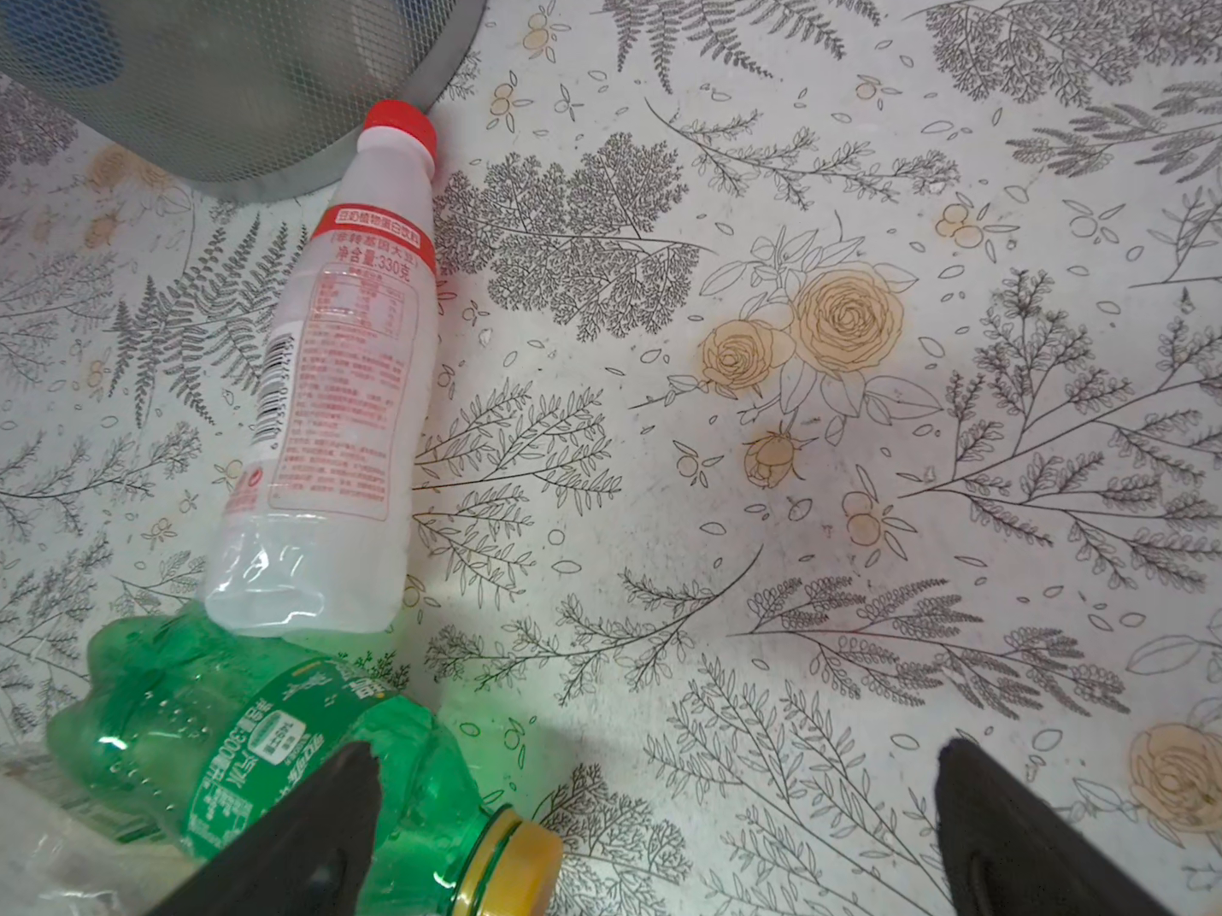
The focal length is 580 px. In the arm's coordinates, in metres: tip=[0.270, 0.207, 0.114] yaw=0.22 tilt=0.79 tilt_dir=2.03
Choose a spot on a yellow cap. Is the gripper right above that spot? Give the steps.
Yellow cap: at (505, 891)
Where the gripper would land: (722, 706)
Offset right in the image ≈ -0.054 m
Offset up in the image ≈ -0.040 m
Image right, in the arm's axes = (cos(yaw), sin(yaw)) = (cos(0.22), sin(0.22)) = (0.976, 0.218)
Image up, in the arm's axes = (-sin(yaw), cos(yaw)) = (-0.218, 0.976)
Move = offset right × image right + offset up × image up = -0.054 × (0.976, 0.218) + (-0.040) × (-0.218, 0.976) = (-0.044, -0.051) m
Target = tip + move = (0.270, 0.207) + (-0.044, -0.051) = (0.226, 0.156) m
Length of the move = √((-0.044)² + (-0.051)²) = 0.067 m
Lined up (within 0.02 m)? 0.067 ≥ 0.02, so no
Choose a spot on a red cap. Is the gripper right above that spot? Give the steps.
Red cap: at (396, 114)
Where the gripper would land: (722, 706)
Offset right in the image ≈ -0.127 m
Offset up in the image ≈ 0.220 m
Image right, in the arm's axes = (cos(yaw), sin(yaw)) = (cos(0.22), sin(0.22)) = (0.976, 0.218)
Image up, in the arm's axes = (-sin(yaw), cos(yaw)) = (-0.218, 0.976)
Move = offset right × image right + offset up × image up = -0.127 × (0.976, 0.218) + 0.220 × (-0.218, 0.976) = (-0.172, 0.187) m
Target = tip + move = (0.270, 0.207) + (-0.172, 0.187) = (0.098, 0.394) m
Length of the move = √((-0.172)² + 0.187²) = 0.254 m
Lined up (within 0.02 m)? 0.254 ≥ 0.02, so no
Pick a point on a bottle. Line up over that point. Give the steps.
Bottle: at (305, 566)
Where the gripper would land: (722, 706)
Offset right in the image ≈ -0.114 m
Offset up in the image ≈ 0.039 m
Image right, in the arm's axes = (cos(yaw), sin(yaw)) = (cos(0.22), sin(0.22)) = (0.976, 0.218)
Image up, in the arm's axes = (-sin(yaw), cos(yaw)) = (-0.218, 0.976)
Move = offset right × image right + offset up × image up = -0.114 × (0.976, 0.218) + 0.039 × (-0.218, 0.976) = (-0.120, 0.013) m
Target = tip + move = (0.270, 0.207) + (-0.120, 0.013) = (0.150, 0.220) m
Length of the move = √((-0.120)² + 0.013²) = 0.121 m
Already lined up (within 0.02 m)? 0.121 ≥ 0.02, so no
